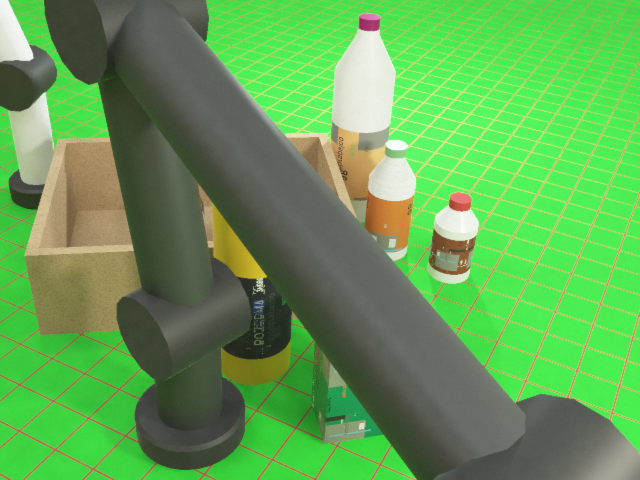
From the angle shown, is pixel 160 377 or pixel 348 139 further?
pixel 348 139

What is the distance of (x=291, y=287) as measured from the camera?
1.499 ft

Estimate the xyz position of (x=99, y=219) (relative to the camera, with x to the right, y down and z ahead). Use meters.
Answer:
(-0.336, -0.031, 1.168)

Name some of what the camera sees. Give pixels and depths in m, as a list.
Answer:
- bottle (362, 109): 1.095 m

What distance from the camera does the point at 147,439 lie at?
781 millimetres

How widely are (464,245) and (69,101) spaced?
2.917ft

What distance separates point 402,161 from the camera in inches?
41.45

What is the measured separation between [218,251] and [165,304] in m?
0.128

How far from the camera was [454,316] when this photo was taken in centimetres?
101.9

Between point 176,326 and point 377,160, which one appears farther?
point 377,160

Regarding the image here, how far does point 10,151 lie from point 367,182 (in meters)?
0.641

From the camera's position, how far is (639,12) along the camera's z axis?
2217 mm

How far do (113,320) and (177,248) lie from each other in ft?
1.042

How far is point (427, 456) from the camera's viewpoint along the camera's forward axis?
39.3 cm

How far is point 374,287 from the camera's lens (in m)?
0.432

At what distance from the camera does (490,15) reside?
6.971 ft

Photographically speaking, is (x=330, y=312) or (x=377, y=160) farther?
(x=377, y=160)

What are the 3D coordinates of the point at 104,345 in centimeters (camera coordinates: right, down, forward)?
(-26.4, 12.9, 94.0)
